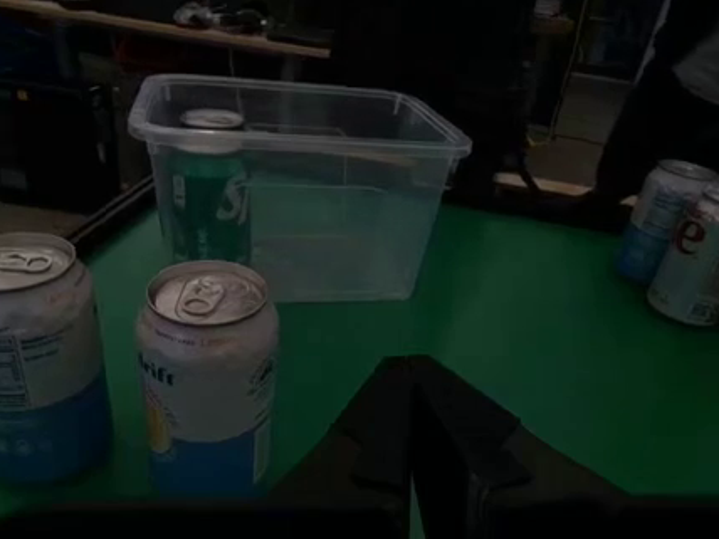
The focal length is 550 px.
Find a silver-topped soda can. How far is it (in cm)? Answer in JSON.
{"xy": [674, 187], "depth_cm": 52.6}
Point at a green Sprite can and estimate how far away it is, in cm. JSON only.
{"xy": [207, 212], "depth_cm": 40.1}
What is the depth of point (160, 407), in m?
0.24
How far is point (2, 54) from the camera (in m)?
2.58
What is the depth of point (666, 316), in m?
0.53
